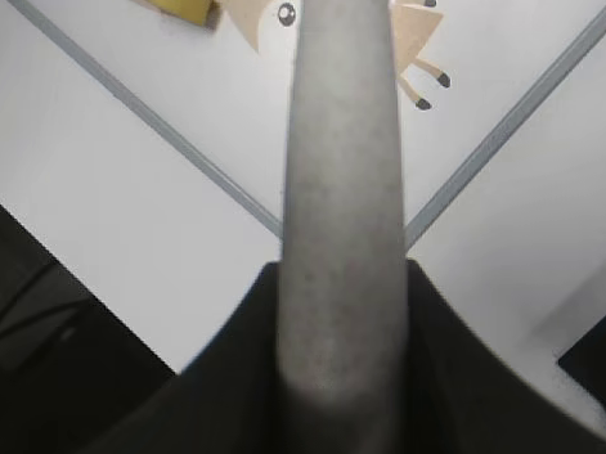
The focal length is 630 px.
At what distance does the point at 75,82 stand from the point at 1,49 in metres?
0.049

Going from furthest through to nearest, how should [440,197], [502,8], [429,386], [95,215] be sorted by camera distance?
[95,215] → [440,197] → [502,8] → [429,386]

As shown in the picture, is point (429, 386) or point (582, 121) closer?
point (429, 386)

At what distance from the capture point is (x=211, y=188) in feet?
1.173

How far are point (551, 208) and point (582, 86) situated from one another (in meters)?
0.063

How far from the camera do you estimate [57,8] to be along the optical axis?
354 mm

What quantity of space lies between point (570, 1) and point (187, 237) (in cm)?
23.7

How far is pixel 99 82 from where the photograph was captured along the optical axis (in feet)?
1.182

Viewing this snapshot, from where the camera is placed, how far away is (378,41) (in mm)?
99

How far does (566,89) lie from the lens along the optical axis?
301 millimetres

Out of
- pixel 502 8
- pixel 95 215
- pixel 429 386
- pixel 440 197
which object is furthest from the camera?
pixel 95 215

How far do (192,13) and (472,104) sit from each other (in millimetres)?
147

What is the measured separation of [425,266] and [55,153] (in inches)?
8.72

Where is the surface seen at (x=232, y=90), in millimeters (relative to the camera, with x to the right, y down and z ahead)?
(-38, -73, 338)

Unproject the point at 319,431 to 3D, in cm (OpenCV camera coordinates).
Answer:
(0.2, 2.7, 8.7)

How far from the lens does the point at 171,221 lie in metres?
0.368

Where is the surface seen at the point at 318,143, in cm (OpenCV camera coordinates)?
(0.2, -1.3, 9.4)

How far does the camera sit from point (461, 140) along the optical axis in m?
0.314

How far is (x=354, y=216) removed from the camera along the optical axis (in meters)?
0.091

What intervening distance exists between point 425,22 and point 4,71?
242mm

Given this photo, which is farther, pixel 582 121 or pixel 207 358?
pixel 582 121

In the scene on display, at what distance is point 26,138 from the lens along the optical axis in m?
0.380
